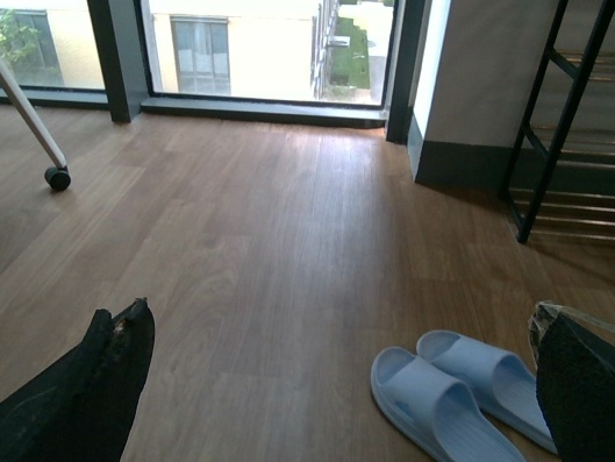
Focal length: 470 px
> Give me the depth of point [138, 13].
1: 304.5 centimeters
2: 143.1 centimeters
2
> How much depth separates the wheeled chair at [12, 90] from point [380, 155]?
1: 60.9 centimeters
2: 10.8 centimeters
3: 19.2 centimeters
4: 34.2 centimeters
4
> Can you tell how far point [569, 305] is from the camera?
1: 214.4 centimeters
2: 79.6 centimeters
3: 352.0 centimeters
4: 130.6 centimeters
2
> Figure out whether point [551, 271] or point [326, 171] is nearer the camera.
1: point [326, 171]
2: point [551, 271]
2
